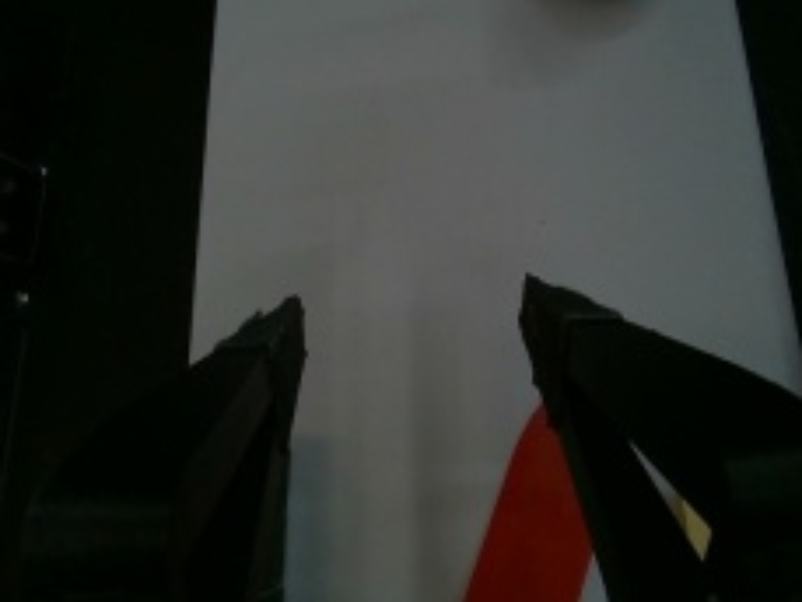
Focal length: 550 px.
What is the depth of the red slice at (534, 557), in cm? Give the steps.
Physical span ~ 4.3 cm
Edges: (483, 543), (587, 573)
Span in pixels = sqrt((587 - 483)**2 + (573 - 543)**2) = 108 px
Depth = focal length * physical span / span in pixels = 550 * 4.3 / 108 = 21.9 cm
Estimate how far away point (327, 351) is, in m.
0.28
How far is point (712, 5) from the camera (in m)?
0.28
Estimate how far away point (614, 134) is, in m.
0.27
